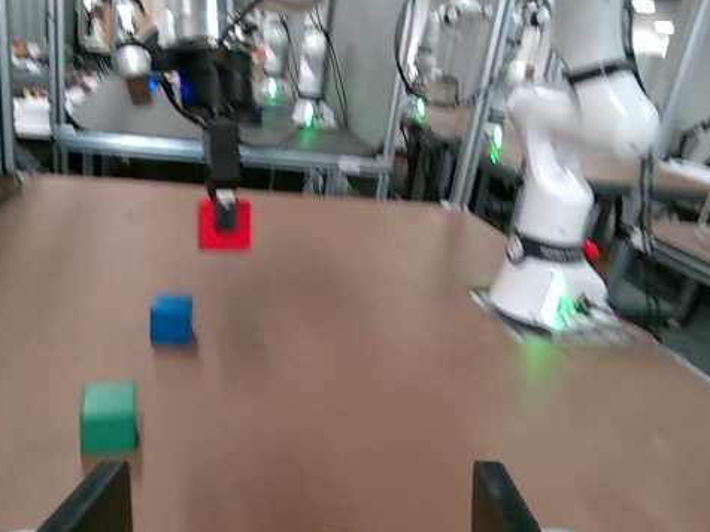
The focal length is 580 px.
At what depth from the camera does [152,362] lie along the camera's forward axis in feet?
2.37

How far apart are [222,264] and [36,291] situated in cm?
31.3

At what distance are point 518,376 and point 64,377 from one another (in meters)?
0.60

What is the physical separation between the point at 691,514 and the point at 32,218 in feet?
3.86

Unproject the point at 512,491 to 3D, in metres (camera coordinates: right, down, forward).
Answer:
(0.036, 0.052, 0.134)

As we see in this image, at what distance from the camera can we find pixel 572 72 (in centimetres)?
83.3

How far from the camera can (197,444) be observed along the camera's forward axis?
0.60m

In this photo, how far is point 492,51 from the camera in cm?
165.7

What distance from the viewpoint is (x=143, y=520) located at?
49.6cm

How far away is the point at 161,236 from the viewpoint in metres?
1.15

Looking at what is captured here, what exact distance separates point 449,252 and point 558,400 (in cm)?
56.9

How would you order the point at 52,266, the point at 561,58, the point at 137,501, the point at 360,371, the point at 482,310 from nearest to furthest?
the point at 137,501 → the point at 360,371 → the point at 561,58 → the point at 52,266 → the point at 482,310

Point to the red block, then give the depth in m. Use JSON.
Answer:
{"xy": [225, 242], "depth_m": 0.654}

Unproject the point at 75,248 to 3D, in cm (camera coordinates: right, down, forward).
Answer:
(-50.4, -3.2, 102.5)

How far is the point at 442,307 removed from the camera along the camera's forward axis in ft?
3.34

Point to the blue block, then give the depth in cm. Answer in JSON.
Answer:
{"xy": [170, 319], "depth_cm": 76.6}

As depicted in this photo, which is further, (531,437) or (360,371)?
(360,371)

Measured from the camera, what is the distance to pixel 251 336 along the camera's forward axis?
826 mm

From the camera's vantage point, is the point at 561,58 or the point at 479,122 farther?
the point at 479,122
